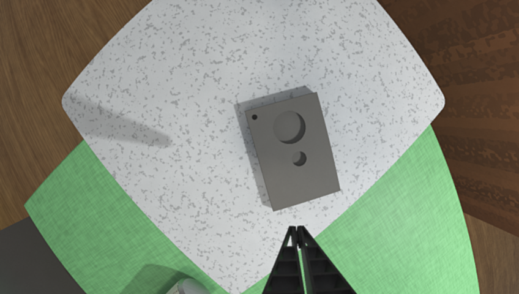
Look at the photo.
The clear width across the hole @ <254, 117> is 0.006 m.
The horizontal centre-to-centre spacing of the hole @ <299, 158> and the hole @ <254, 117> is 0.066 m.
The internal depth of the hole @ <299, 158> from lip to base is 0.006 m.
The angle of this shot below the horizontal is 84°.
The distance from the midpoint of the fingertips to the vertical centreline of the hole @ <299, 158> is 0.046 m.
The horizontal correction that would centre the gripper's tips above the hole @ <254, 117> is 0.089 m.
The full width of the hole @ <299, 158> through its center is 0.016 m.
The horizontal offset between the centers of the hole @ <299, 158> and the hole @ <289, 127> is 0.035 m.
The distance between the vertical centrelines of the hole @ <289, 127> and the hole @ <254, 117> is 0.039 m.
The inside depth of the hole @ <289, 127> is 0.005 m.
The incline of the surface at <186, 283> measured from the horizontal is 90°.
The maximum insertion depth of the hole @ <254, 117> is 0.006 m.
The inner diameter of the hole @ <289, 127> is 0.035 m.
